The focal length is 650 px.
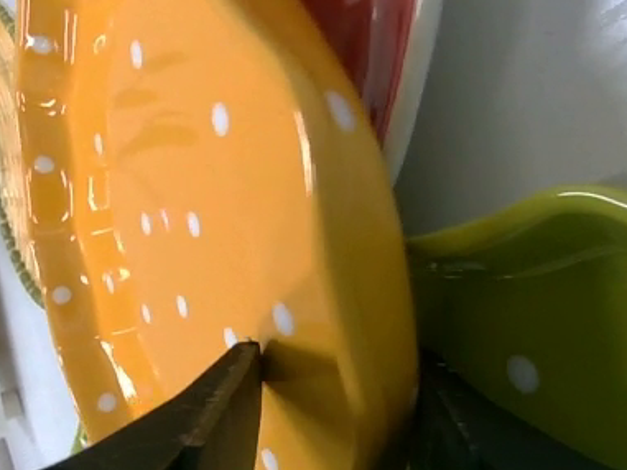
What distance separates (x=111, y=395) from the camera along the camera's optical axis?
0.24m

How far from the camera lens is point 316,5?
0.492 feet

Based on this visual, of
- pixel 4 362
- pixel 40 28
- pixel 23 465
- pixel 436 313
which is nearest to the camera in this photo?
pixel 436 313

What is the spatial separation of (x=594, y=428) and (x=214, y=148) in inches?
4.00

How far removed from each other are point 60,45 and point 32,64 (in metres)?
0.01

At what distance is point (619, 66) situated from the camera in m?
0.11

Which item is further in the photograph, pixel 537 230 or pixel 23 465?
pixel 23 465

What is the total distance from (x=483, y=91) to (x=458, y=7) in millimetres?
18

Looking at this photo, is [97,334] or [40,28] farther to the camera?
[97,334]

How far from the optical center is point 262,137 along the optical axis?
0.416 feet

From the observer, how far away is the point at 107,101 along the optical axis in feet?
0.71

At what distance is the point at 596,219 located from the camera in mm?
94

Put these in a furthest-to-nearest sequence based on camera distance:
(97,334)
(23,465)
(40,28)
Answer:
(23,465), (97,334), (40,28)

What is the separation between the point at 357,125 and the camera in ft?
0.36

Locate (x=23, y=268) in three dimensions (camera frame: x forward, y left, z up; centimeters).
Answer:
(42.3, 18.7, -2.2)

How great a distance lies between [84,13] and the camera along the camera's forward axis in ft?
0.69

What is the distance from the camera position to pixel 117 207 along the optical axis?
230 mm

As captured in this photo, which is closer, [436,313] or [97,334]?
[436,313]

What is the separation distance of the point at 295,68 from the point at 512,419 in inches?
2.55

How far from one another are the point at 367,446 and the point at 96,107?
0.523 ft

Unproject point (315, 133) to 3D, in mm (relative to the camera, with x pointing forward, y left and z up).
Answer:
(104, 0, 16)

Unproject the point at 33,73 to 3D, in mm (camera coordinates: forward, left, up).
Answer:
(229, 97, 56)

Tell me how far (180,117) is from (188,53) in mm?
18
